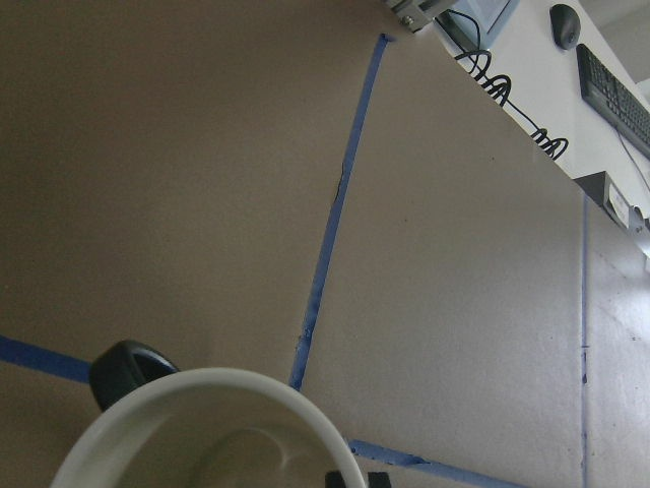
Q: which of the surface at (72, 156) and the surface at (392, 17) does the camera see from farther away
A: The surface at (392, 17)
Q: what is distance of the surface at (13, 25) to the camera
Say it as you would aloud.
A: Twenty-four centimetres
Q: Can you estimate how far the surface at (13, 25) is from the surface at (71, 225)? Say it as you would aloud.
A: Ten centimetres
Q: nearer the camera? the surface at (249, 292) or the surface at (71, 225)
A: The surface at (71, 225)
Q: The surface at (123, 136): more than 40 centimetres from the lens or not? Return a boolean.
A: False
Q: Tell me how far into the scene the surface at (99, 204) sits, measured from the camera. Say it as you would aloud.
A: Twenty-five centimetres
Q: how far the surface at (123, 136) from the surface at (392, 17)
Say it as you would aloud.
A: Twenty-nine centimetres
